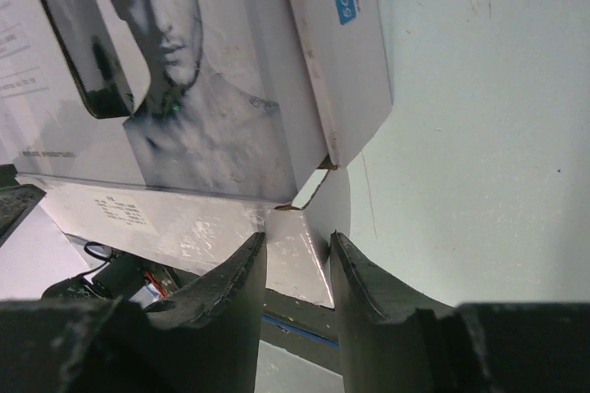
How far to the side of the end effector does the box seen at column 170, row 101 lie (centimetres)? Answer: Measured left/right from the fingertips, the box seen at column 170, row 101 sits 4.9cm left.
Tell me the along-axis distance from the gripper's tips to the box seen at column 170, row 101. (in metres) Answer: In the gripper's forward direction, the gap from the tips to the box seen at column 170, row 101 measures 0.031m.
